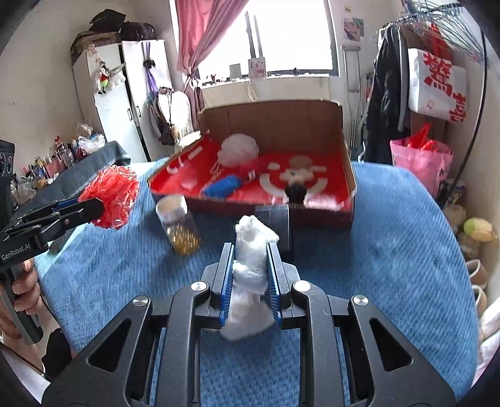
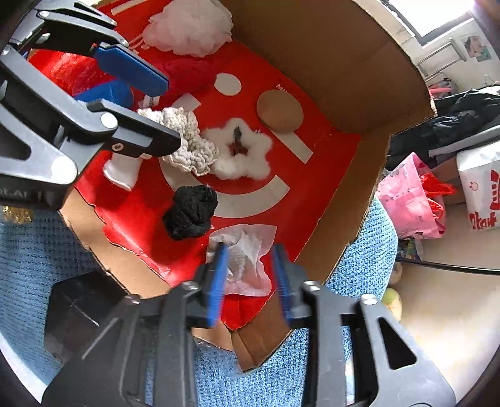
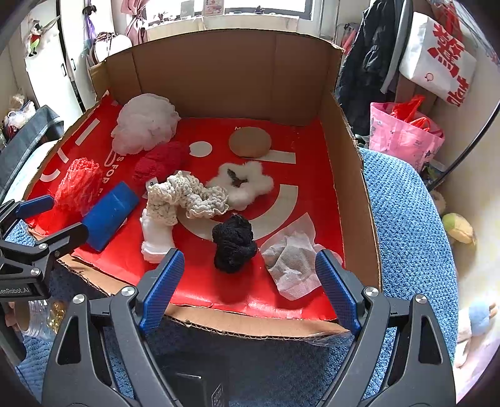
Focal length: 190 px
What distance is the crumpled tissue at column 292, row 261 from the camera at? approximately 14.0 centimeters
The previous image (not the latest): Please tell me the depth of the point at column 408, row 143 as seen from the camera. approximately 59.7 centimeters
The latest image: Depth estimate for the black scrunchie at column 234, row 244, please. approximately 13.2 centimeters
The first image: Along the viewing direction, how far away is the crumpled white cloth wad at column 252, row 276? approximately 10.5 centimeters
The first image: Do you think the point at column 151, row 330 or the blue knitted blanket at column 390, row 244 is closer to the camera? the point at column 151, row 330
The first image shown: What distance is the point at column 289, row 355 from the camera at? approximately 13.5 centimeters
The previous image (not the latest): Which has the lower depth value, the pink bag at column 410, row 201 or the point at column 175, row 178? the point at column 175, row 178
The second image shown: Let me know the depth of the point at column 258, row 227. approximately 15.5 centimeters
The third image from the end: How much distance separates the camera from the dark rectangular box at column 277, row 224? approximately 19.5 centimeters
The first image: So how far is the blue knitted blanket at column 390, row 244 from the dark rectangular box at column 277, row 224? approximately 17.7 centimeters
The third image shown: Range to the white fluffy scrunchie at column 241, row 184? approximately 18.1 centimeters
